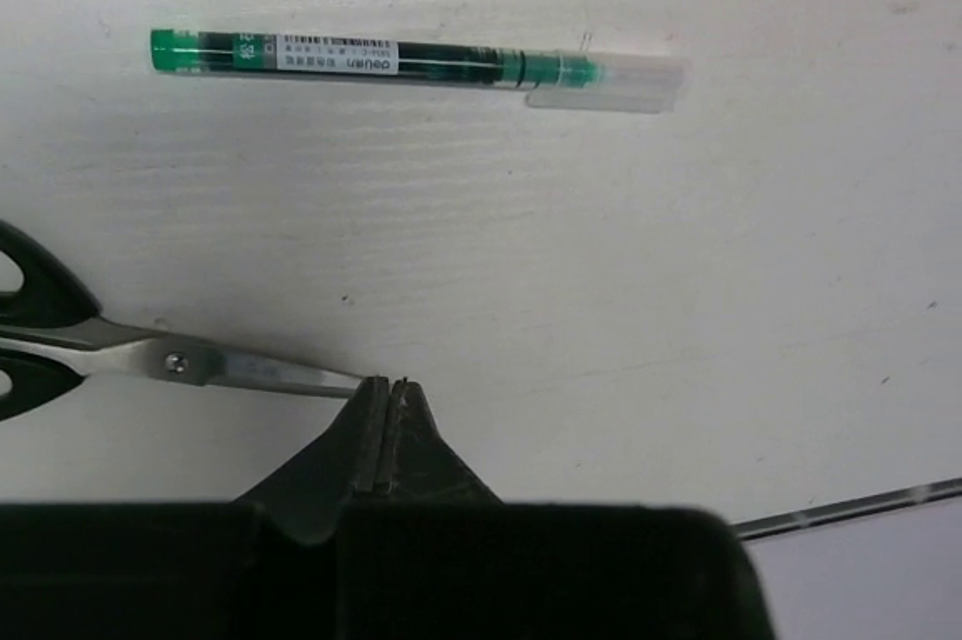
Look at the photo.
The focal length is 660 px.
**Does the thin green-capped pen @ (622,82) lie left or right of the jaws?**
Right.

**After going 130 mm forward, am I still short of the thin green-capped pen? Return a boolean.**
False

**Along the direction of approach, how far does the black-handled scissors lie ahead of the tips in mm?**
Roughly 27 mm.

**How far does the black-handled scissors sit to either side of the jaws in mm?**
Left: 97 mm.

